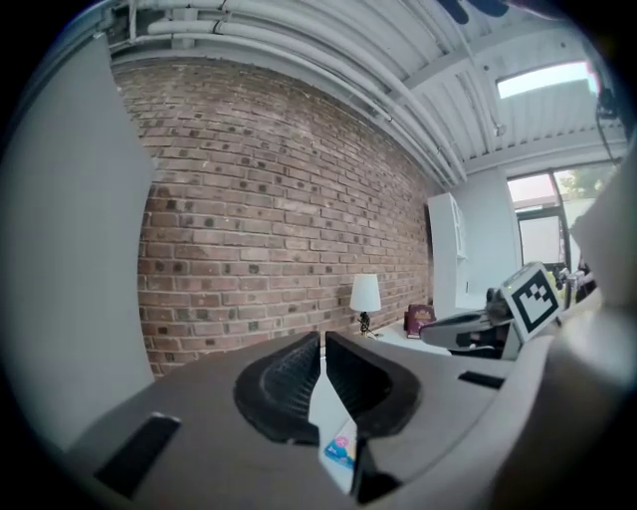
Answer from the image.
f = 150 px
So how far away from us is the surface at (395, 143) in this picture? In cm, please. Its depth is about 130.0 cm.
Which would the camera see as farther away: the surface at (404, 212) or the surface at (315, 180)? The surface at (404, 212).
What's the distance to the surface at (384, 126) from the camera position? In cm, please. That's 116.1 cm.
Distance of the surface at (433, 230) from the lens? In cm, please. Its depth is about 136.0 cm.
